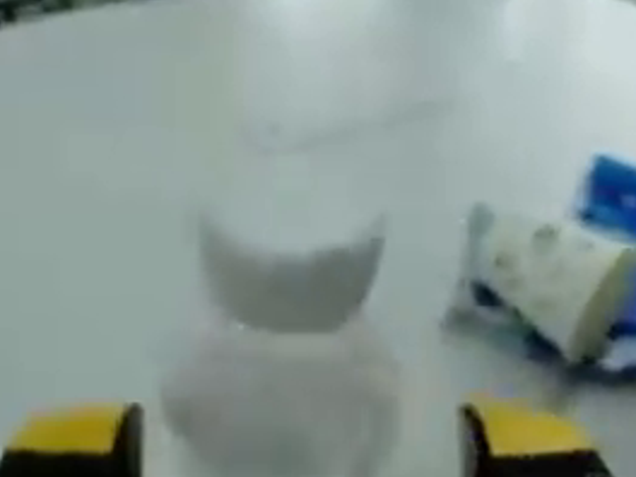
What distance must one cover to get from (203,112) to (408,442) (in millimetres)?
368

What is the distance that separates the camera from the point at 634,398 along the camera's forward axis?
0.258 metres

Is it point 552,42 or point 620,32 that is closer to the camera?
point 552,42

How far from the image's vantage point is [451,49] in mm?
721

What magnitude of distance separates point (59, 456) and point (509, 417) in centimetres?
9.5

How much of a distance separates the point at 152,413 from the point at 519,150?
0.419 metres

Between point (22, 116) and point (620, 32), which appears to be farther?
point (620, 32)

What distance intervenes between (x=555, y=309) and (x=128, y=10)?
2.656ft

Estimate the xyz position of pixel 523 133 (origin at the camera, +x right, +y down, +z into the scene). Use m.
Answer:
(0.225, -0.110, 0.517)

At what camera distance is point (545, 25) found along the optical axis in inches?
37.95

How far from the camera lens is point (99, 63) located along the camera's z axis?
1.876 ft

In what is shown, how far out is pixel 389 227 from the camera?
368 mm

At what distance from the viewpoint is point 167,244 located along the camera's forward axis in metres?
0.331

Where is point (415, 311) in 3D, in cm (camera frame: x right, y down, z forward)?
(5.9, 4.5, 30.7)

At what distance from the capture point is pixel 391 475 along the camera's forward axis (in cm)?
22.2

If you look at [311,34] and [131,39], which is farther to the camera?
[311,34]

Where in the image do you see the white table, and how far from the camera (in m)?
[32, 186], 0.364 m

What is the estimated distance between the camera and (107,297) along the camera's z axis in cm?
28.9
